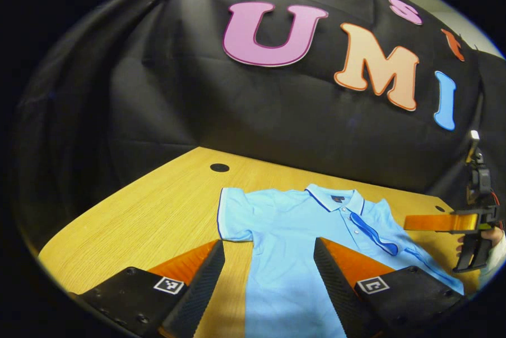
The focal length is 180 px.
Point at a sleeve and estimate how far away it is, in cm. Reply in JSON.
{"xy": [245, 211], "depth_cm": 29.7}
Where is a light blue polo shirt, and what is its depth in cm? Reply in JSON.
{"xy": [278, 219], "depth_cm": 29.3}
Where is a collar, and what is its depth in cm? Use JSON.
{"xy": [320, 192], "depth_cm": 41.8}
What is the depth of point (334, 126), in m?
0.504
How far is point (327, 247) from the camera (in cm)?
12.3
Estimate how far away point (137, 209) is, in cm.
22.2
